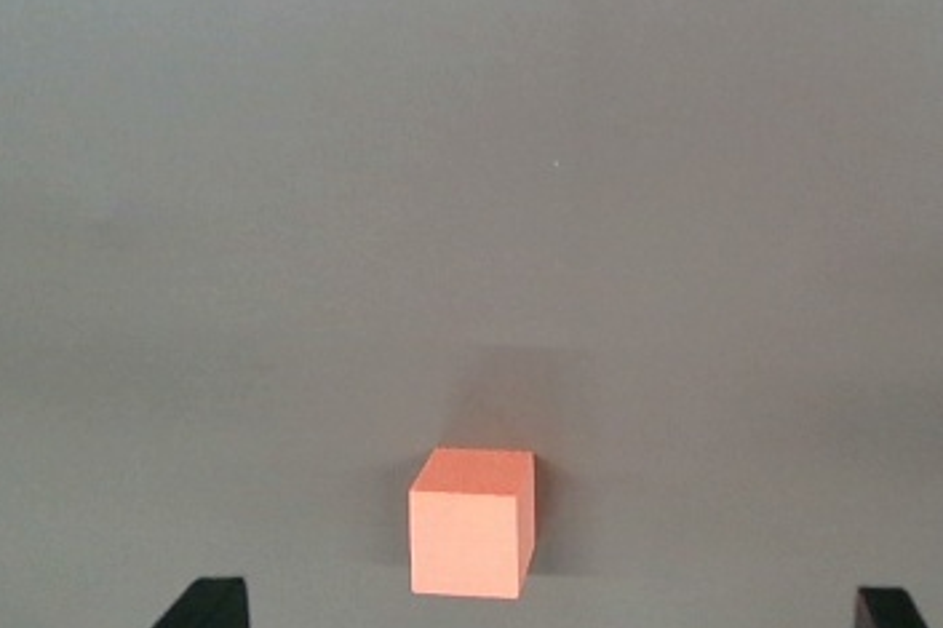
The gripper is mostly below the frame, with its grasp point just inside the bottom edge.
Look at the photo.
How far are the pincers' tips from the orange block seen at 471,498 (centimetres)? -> 42.1
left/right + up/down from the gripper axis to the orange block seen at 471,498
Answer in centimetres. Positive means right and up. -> [-7.2, -13.5]
